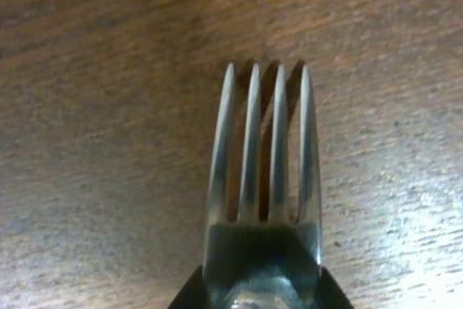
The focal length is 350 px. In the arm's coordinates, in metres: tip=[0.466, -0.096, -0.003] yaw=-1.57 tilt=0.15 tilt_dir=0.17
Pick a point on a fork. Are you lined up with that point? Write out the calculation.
Fork: pixel (263, 251)
Going straight down, the gripper lands at: (258, 275)
Offset right in the picture ≈ 0.002 m
Offset up in the picture ≈ 0.018 m
Picture right, in the arm's axes = (cos(yaw), sin(yaw)) = (cos(-1.57), sin(-1.57)) = (0.001, -1.000)
Picture up, in the arm's axes = (-sin(yaw), cos(yaw)) = (1.000, 0.001)
Move = offset right × picture right + offset up × picture up = 0.002 × (0.001, -1.000) + 0.018 × (1.000, 0.001) = (0.018, -0.002) m
New position = tip + move = (0.466, -0.096) + (0.018, -0.002) = (0.484, -0.098) m
Distance to move = √(0.018² + (-0.002)²) = 0.018 m
Lined up (within 0.02 m)? 0.018 < 0.02, so yes
